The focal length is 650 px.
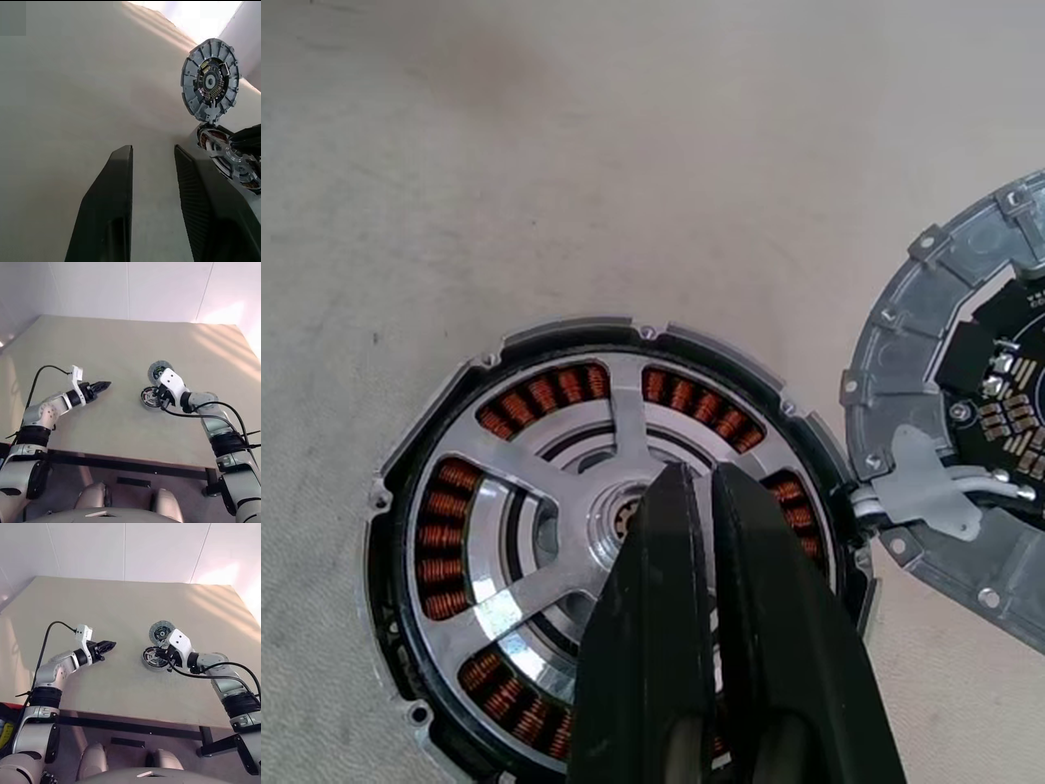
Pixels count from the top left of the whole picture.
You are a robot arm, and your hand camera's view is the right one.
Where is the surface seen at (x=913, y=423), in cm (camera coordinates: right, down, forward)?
(5.0, 0.6, 12.6)

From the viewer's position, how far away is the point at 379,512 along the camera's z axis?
10.3cm

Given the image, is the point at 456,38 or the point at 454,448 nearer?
the point at 454,448

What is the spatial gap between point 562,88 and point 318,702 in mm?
200

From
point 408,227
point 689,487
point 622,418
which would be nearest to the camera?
point 689,487

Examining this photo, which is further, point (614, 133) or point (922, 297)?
point (614, 133)

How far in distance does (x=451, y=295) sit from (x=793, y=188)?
0.429 feet

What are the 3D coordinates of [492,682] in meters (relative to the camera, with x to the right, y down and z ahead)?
(-0.025, 0.044, 0.097)

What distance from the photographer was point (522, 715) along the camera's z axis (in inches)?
3.78

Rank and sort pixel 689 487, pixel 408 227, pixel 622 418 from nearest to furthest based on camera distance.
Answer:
pixel 689 487, pixel 622 418, pixel 408 227

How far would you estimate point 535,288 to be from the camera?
176mm

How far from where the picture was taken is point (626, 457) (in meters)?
0.12

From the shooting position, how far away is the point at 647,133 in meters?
0.23

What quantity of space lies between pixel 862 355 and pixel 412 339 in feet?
0.34

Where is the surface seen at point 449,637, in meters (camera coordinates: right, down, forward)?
(-0.031, 0.037, 0.096)

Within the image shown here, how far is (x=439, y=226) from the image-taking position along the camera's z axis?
17.7 cm

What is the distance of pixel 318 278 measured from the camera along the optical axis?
15.8 cm

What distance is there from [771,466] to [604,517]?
1.42 inches

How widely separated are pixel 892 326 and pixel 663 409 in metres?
0.05

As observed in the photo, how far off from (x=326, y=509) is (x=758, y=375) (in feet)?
0.31

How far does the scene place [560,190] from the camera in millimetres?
199

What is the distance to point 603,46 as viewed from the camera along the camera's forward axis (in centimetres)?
24.3

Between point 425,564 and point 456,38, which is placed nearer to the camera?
point 425,564
